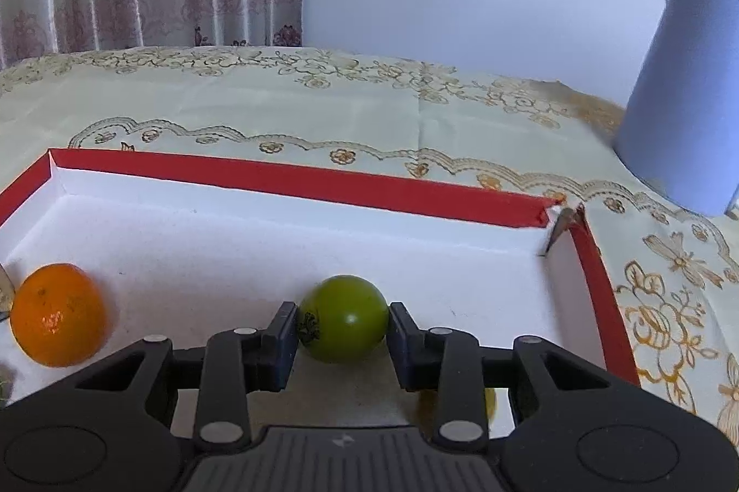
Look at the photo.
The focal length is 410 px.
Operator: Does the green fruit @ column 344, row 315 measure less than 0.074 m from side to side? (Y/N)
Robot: Y
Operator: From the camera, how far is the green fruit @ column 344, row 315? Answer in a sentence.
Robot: Judging by eye, the green fruit @ column 344, row 315 is 0.123 m from the camera.
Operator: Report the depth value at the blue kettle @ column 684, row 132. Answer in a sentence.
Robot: Seen from the camera, the blue kettle @ column 684, row 132 lies at a depth of 0.252 m.
